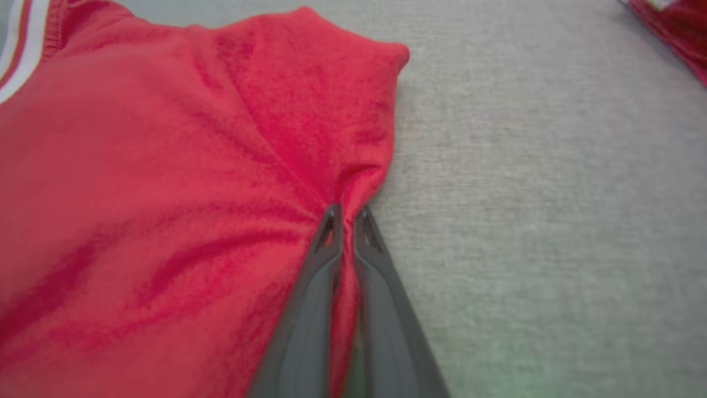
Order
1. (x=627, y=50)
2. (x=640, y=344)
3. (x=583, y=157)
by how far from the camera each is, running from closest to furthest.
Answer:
(x=640, y=344)
(x=583, y=157)
(x=627, y=50)

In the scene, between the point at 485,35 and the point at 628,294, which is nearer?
the point at 628,294

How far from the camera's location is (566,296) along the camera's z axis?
0.08 m

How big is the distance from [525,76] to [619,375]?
0.12 meters

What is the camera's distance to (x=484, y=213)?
90mm

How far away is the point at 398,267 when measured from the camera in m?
0.08

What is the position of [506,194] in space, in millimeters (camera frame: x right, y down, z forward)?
(53, 0, 94)

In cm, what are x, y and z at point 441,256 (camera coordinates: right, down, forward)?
(2.8, 1.9, 8.4)

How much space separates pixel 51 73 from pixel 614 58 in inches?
10.27

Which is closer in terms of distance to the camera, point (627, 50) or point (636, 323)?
point (636, 323)

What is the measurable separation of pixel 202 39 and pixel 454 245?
0.12m

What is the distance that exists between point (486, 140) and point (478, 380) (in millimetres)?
82

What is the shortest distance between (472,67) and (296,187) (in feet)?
0.35

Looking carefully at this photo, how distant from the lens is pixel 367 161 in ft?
0.31

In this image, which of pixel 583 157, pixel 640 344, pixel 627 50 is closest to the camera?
pixel 640 344

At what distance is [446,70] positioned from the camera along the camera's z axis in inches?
5.20

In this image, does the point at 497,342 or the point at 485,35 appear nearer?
the point at 497,342

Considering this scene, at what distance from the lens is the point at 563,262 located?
3.19 inches

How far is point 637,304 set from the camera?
74 millimetres

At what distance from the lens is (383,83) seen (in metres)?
0.10

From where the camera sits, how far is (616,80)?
0.399 ft

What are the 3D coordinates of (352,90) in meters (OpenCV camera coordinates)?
(0.000, -0.038, 0.098)
